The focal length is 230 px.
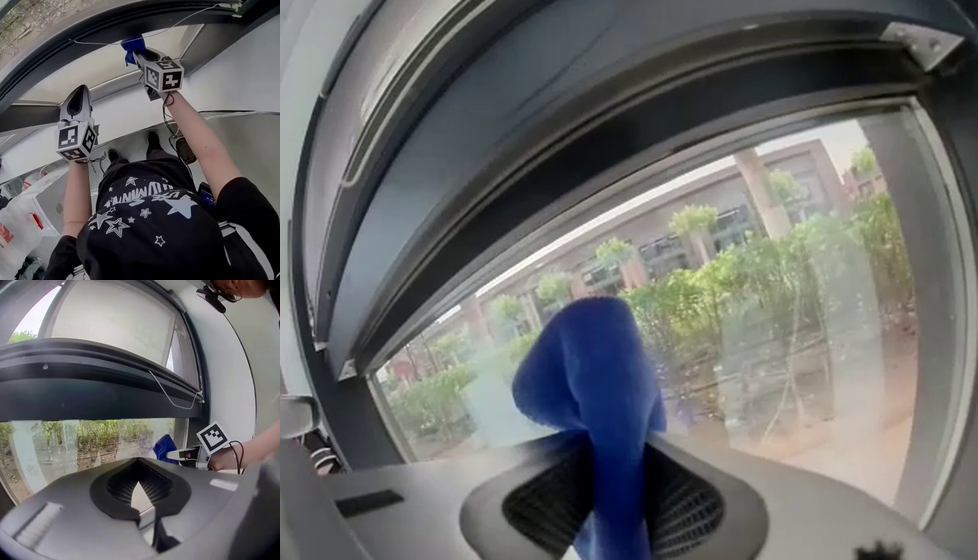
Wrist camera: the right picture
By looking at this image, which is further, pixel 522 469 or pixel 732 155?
pixel 732 155

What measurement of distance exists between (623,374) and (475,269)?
0.14 metres

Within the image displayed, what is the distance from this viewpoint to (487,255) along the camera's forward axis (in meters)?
0.15

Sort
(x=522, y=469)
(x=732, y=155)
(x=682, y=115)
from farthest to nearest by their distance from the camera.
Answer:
(x=732, y=155), (x=682, y=115), (x=522, y=469)

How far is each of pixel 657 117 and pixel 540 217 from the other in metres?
0.08

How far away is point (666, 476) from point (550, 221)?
14.7 cm

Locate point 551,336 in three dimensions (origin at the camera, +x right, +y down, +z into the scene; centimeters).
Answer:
(-3.7, 2.7, 10.5)

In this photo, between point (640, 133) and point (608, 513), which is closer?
point (608, 513)

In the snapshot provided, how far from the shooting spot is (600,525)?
6.8 centimetres

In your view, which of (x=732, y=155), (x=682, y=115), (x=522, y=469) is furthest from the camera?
(x=732, y=155)

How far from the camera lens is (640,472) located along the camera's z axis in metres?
0.07

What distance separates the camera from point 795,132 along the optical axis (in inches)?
4.79

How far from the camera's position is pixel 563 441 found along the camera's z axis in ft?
0.26

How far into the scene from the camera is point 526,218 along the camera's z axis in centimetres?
12.9

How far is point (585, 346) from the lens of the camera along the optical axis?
0.10 meters

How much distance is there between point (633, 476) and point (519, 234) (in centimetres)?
14.7

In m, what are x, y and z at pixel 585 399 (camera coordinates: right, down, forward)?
(-0.018, 0.050, 0.087)

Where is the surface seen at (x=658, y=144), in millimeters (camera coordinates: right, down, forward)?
(15, -68, 111)

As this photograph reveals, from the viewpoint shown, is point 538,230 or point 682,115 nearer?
point 682,115

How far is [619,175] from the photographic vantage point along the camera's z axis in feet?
0.40

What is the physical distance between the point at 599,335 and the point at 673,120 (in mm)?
109

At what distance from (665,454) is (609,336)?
0.05m

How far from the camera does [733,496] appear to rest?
0.04 metres
